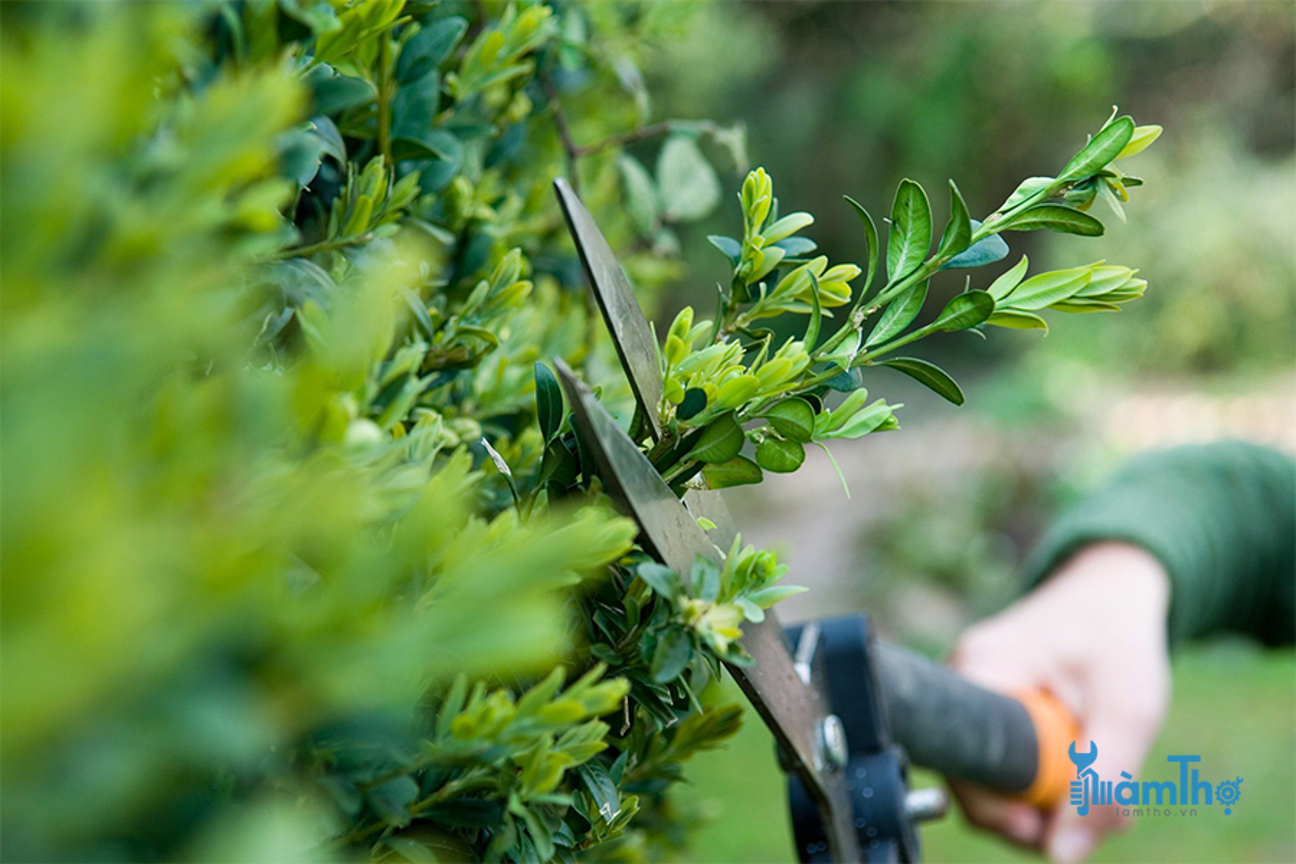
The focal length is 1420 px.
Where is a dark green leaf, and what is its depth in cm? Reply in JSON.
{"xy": [867, 244], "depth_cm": 39.4}
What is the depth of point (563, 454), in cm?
39.6
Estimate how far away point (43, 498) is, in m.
0.271
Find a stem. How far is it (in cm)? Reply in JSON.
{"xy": [385, 102], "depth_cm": 44.4}
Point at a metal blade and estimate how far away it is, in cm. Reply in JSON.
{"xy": [617, 307], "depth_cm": 39.7}
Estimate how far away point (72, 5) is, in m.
0.299
